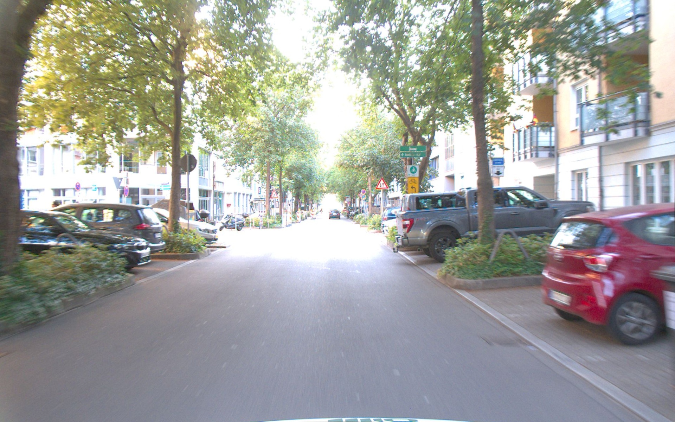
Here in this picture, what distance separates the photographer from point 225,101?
2231 cm

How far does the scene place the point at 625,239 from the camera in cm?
653

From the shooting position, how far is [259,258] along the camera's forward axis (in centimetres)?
1758

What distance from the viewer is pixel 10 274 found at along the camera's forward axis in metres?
8.74

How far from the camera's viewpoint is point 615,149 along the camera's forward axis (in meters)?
18.2

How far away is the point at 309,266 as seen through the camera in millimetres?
15017

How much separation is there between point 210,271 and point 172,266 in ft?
7.11

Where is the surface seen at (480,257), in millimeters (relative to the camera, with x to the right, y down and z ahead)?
(2754, 948, 11403)

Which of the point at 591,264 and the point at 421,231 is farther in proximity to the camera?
the point at 421,231

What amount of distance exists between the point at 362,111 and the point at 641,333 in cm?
2138

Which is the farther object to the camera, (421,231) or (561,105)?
(561,105)

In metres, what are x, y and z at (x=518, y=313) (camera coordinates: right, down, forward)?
(2.55, 1.47, 8.24)

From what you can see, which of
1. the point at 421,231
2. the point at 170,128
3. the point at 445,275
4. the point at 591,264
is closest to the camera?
the point at 591,264

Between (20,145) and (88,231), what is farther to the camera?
(88,231)

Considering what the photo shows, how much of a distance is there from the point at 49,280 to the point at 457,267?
7541mm

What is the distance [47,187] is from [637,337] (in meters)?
47.2

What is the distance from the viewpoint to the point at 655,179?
52.9 ft

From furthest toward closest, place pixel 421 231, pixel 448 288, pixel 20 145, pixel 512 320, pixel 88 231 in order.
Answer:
pixel 421 231
pixel 88 231
pixel 448 288
pixel 20 145
pixel 512 320

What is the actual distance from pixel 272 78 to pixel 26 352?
53.4 ft

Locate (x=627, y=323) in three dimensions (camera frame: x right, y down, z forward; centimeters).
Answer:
(321, 124, 642)

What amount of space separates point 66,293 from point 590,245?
25.7ft

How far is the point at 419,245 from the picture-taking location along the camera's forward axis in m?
16.5

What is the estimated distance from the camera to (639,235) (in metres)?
6.53
